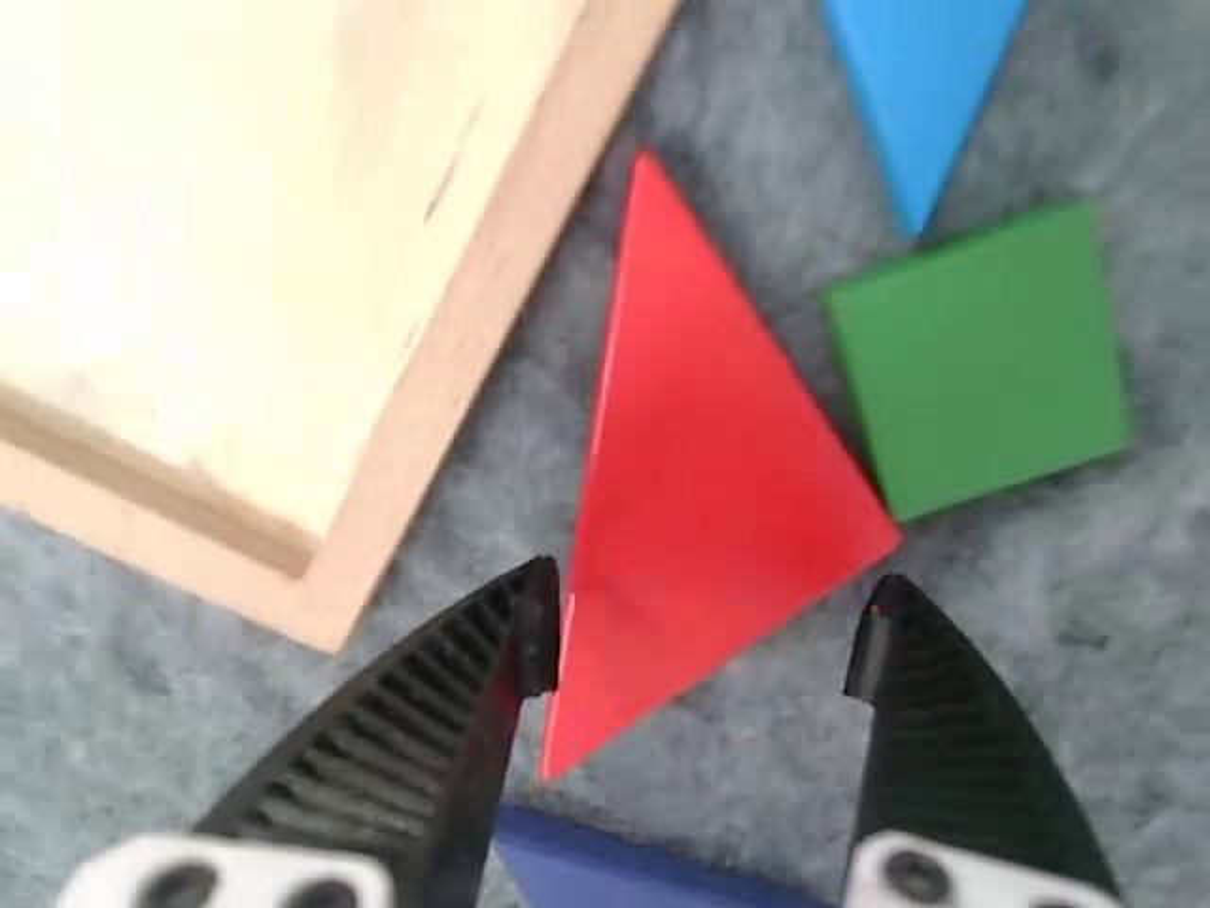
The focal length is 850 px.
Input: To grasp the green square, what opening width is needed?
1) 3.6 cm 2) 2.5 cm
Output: 1)
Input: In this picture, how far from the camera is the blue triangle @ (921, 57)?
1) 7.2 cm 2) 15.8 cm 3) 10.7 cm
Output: 3)
